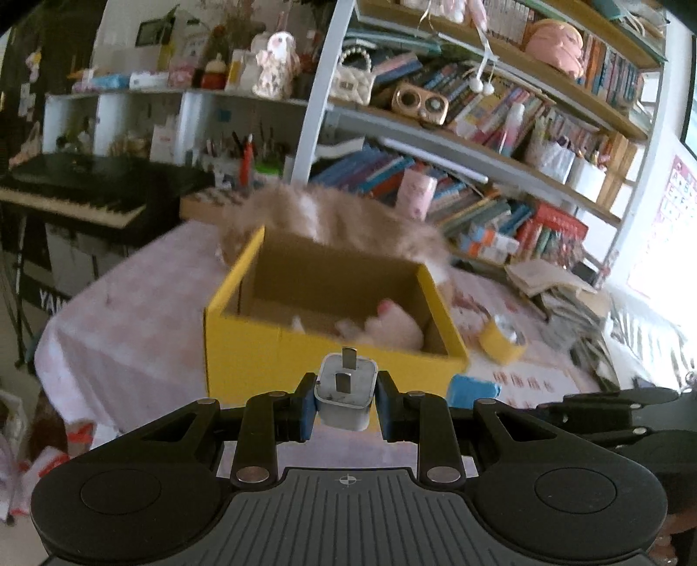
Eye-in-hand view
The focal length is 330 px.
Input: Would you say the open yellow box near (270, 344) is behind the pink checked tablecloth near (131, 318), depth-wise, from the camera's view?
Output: No
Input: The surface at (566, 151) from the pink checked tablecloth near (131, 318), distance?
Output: Roughly 975 mm.
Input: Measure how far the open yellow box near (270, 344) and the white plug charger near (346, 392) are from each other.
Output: 149 mm or so.
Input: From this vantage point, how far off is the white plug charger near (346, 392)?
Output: It's 123 mm away.
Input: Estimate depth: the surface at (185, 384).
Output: About 309 mm from the camera.
